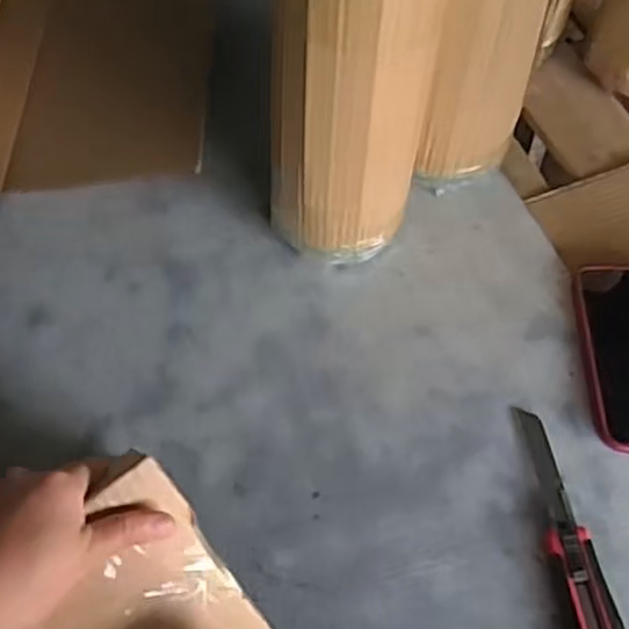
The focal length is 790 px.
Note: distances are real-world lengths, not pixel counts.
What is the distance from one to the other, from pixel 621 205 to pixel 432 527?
0.339 metres

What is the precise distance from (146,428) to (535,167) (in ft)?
1.394

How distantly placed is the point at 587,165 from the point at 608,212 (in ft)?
0.193

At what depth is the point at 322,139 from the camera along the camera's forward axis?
55.3cm

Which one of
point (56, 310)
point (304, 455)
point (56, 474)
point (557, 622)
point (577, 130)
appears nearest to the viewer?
point (56, 474)

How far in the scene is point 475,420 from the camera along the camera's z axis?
0.620 meters

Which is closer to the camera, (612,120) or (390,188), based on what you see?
(390,188)

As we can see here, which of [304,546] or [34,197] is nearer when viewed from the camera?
[304,546]

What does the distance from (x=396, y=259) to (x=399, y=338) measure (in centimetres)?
7.6

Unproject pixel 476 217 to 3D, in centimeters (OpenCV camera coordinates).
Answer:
(14.5, -8.7, 70.8)

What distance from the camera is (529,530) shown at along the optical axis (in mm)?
573

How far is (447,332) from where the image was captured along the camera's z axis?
658 millimetres

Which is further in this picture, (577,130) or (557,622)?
(577,130)

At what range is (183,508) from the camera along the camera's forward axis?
0.438m

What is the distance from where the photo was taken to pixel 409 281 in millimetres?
680

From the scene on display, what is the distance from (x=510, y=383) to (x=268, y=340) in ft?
0.646

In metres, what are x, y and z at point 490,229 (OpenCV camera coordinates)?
(0.156, -0.076, 0.703)

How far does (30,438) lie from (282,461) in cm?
19.8

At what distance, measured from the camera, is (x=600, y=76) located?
0.785 meters

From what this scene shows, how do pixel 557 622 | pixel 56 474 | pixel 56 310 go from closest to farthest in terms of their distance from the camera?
pixel 56 474
pixel 557 622
pixel 56 310

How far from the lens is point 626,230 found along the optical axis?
2.307 ft

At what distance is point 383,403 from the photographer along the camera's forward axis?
0.628 m

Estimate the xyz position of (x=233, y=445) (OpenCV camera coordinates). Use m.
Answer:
(-0.063, 0.101, 0.621)
